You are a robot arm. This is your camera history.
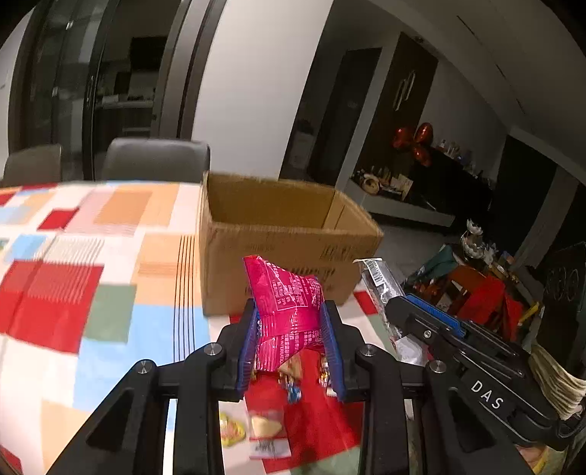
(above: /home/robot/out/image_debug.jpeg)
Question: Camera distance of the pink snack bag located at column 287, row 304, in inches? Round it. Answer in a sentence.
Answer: Relative to the camera, the pink snack bag located at column 287, row 304 sits at a depth of 5in.

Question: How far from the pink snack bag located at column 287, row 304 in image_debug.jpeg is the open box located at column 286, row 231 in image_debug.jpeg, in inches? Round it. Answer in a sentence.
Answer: The vector from the open box located at column 286, row 231 in image_debug.jpeg to the pink snack bag located at column 287, row 304 in image_debug.jpeg has a length of 5in.

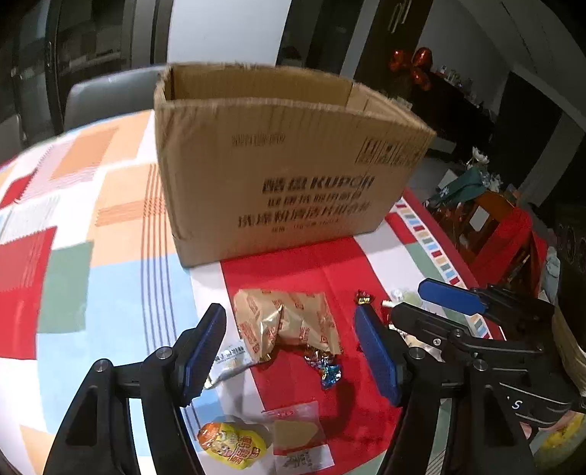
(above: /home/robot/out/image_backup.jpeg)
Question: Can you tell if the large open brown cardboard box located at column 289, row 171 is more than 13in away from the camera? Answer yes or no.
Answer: No.

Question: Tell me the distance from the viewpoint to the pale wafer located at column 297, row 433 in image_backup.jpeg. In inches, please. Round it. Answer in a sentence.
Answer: The depth of the pale wafer located at column 297, row 433 in image_backup.jpeg is 5in.

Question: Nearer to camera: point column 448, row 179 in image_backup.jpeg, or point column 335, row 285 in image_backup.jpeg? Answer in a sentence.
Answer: Weighing point column 448, row 179 in image_backup.jpeg against point column 335, row 285 in image_backup.jpeg for camera distance, the nearer is point column 335, row 285 in image_backup.jpeg.

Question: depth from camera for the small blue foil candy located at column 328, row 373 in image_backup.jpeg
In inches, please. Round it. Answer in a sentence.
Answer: The camera is separated from the small blue foil candy located at column 328, row 373 in image_backup.jpeg by 6in.

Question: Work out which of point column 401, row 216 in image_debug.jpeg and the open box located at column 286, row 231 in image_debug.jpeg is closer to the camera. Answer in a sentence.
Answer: Measured from the camera, the closer of point column 401, row 216 in image_debug.jpeg and the open box located at column 286, row 231 in image_debug.jpeg is the open box located at column 286, row 231 in image_debug.jpeg.

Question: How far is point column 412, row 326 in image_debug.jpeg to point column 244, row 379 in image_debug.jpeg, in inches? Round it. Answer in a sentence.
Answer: distance from point column 412, row 326 in image_debug.jpeg to point column 244, row 379 in image_debug.jpeg is roughly 4in

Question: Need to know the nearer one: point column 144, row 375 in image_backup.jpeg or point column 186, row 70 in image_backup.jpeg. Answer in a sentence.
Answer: Comparing point column 144, row 375 in image_backup.jpeg and point column 186, row 70 in image_backup.jpeg, the smaller distance from the camera belongs to point column 144, row 375 in image_backup.jpeg.

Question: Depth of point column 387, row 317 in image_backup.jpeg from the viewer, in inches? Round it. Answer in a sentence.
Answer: The camera's distance to point column 387, row 317 in image_backup.jpeg comes out to 8in.

